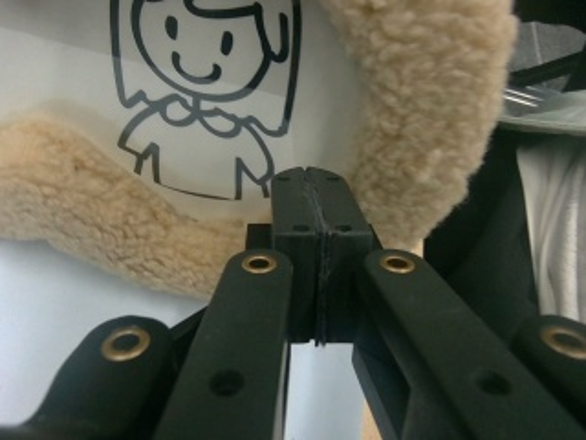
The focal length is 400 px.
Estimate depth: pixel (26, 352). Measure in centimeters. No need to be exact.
13 centimeters.

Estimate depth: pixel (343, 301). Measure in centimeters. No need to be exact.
9 centimeters.

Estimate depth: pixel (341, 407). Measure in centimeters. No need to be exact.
13 centimeters.

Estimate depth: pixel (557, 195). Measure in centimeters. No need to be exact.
23 centimeters.

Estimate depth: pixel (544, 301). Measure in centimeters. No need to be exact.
21 centimeters.

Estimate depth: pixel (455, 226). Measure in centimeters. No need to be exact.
23 centimeters.

